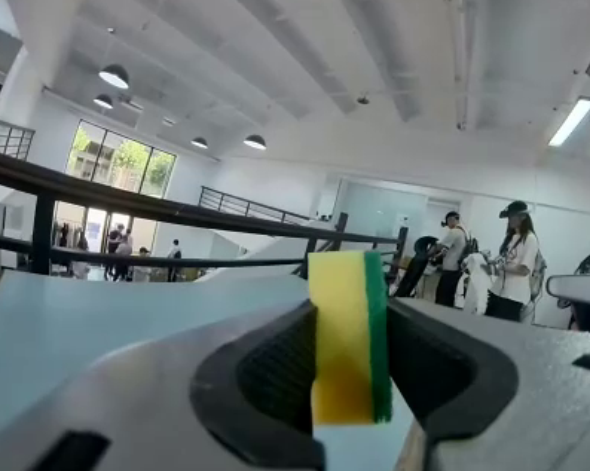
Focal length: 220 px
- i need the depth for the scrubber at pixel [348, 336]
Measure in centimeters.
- 10.3cm
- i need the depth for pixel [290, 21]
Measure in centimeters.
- 250.7cm
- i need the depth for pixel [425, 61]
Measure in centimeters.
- 230.2cm
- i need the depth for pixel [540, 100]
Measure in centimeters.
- 169.5cm
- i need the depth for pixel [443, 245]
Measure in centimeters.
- 239.7cm
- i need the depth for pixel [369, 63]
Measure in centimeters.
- 287.5cm
